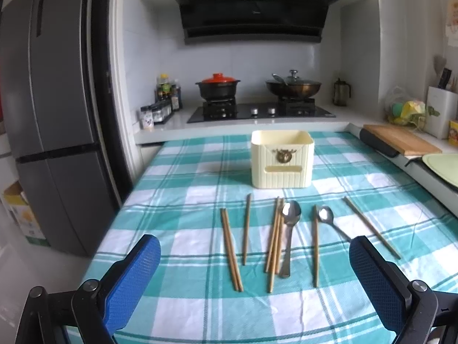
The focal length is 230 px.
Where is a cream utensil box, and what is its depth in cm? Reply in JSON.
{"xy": [282, 155], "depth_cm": 56.2}
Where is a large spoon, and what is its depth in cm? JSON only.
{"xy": [291, 211], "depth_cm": 48.8}
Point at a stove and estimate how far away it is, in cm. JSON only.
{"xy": [228, 109], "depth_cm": 118.0}
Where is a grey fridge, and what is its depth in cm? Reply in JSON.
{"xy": [69, 182], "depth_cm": 94.0}
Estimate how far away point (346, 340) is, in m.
0.228
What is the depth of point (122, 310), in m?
0.066
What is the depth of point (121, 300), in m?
0.066
